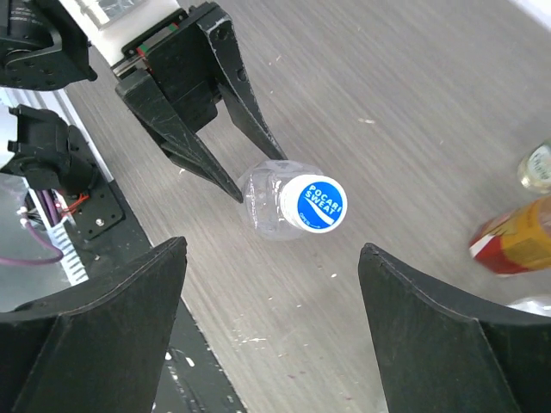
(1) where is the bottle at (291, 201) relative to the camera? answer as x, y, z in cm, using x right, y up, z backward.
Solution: (0.8, 0.2, -17.5)
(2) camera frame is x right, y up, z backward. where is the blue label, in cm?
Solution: (2.2, 0.3, -17.2)
